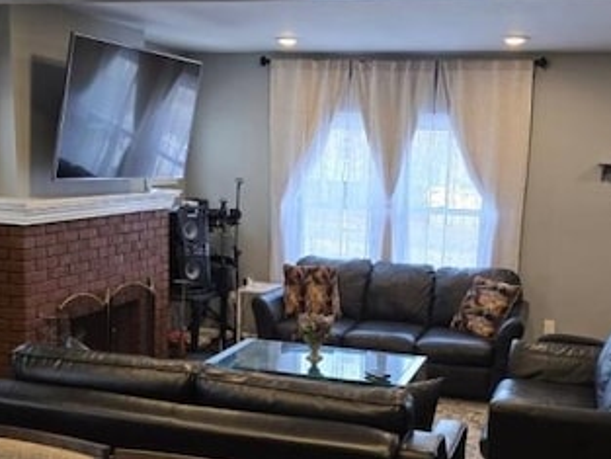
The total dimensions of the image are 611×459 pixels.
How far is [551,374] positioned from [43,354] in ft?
9.48

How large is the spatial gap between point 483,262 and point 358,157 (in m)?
1.34

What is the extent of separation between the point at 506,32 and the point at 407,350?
2.22 m

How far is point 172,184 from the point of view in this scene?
6.94 metres

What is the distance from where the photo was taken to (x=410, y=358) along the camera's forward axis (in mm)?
4960

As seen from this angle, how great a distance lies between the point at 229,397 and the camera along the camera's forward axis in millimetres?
2986

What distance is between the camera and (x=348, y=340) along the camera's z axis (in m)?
5.74

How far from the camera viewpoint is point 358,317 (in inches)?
245

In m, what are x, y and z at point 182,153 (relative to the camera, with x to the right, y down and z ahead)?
(-0.90, -0.55, 5.95)

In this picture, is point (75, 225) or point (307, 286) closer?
point (75, 225)

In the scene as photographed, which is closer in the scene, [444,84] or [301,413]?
[301,413]

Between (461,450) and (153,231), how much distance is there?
10.6 ft

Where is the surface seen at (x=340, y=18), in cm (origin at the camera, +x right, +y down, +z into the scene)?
(21, -126, 491)

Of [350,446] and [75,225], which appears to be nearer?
[350,446]

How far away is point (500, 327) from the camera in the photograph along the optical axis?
225 inches

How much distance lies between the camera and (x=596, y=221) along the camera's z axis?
6157 millimetres

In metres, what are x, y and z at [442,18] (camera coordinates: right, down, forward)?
(0.80, -1.23, 4.78)

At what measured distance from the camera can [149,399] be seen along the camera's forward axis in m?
3.03

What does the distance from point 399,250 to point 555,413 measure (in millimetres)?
3306

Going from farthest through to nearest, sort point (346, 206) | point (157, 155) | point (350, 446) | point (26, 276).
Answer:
point (346, 206)
point (157, 155)
point (26, 276)
point (350, 446)

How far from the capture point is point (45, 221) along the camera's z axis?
4547mm

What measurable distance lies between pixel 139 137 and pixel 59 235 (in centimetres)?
93

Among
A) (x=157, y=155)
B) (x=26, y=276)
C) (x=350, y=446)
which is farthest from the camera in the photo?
(x=157, y=155)
